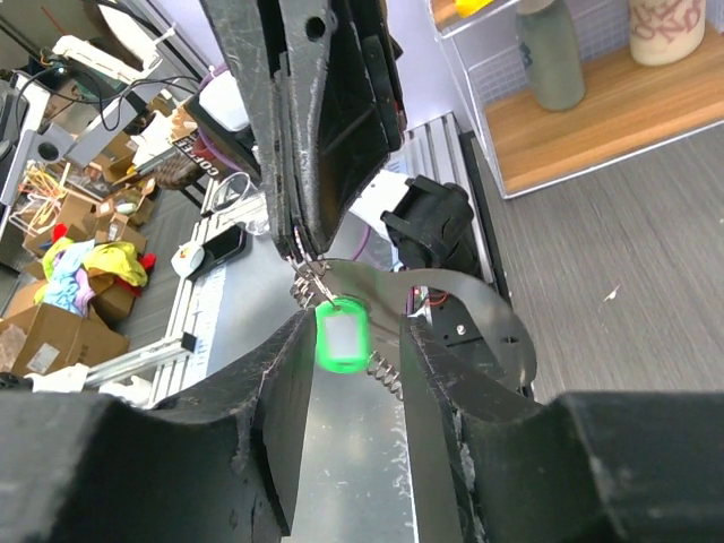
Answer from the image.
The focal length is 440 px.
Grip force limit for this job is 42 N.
**Estimate the true distance between the surface at (465, 389) and the green plastic tag at (339, 335). [meters] No need to be exact.**
About 0.08 metres.

**What's the range from the camera to the surface at (596, 194) (meters)? No need to be exact.**
About 0.52 metres.

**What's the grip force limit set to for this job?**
The grip force limit is 42 N.

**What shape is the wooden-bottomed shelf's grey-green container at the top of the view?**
It's a roughly cylindrical bottle shape.

**In this picture, how far from the camera is the green plastic tag at (339, 335) (meters)? No need to be exact.**
About 0.16 metres.

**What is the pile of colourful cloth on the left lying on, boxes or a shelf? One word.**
Boxes

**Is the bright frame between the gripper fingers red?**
No, the bright frame between the fingers is green.

